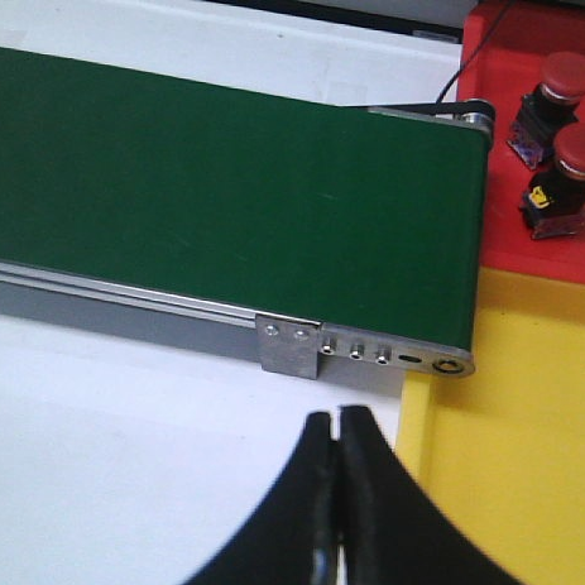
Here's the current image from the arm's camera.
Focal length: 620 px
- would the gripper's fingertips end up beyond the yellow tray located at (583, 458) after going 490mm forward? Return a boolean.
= true
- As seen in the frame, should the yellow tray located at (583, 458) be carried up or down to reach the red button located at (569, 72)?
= up
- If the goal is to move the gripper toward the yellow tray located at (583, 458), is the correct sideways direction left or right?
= right
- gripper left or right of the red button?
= left
